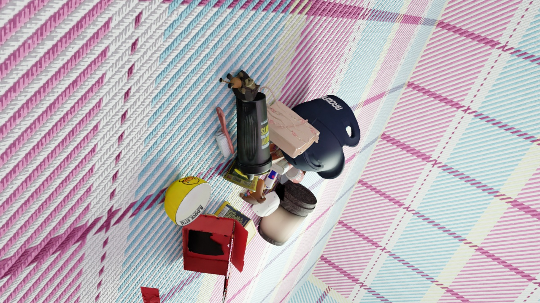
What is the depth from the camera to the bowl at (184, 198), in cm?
89.3
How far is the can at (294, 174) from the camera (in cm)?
138.2
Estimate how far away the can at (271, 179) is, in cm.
136.8
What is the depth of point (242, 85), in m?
0.833
